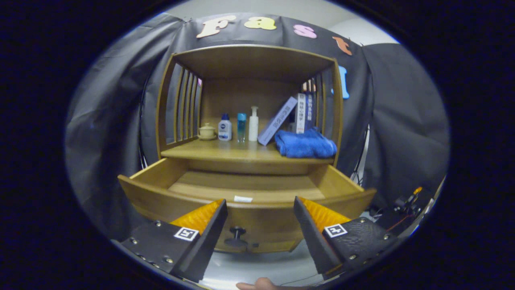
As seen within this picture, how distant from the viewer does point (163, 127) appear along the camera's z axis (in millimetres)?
323

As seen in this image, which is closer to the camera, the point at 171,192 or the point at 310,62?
the point at 171,192

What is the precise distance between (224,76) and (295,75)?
348 millimetres

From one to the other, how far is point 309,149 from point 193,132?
51.4cm

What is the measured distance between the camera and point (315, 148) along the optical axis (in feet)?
1.123

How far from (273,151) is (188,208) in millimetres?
319

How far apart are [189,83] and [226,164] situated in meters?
0.441

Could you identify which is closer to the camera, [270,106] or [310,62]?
[310,62]

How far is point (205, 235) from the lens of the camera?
0.068 meters

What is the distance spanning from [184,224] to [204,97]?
27.84 inches

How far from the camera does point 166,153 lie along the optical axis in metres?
0.330

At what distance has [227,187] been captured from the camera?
1.281 ft

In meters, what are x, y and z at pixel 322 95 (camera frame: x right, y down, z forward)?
(0.234, -0.236, 0.420)

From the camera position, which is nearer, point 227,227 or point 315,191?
point 227,227

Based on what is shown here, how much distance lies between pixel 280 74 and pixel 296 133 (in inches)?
13.39

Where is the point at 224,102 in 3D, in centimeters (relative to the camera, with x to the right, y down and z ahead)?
(-18.8, -28.7, 62.9)

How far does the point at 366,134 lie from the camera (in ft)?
2.646

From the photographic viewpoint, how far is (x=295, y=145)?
0.349m

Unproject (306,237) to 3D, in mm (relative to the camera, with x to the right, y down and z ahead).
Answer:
(40, 86, 84)

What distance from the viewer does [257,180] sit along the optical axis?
45.4cm

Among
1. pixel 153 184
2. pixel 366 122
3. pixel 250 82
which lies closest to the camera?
pixel 153 184

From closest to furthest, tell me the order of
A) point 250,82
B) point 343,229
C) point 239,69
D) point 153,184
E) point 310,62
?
point 343,229
point 153,184
point 310,62
point 239,69
point 250,82

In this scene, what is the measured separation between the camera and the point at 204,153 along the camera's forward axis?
36.1cm
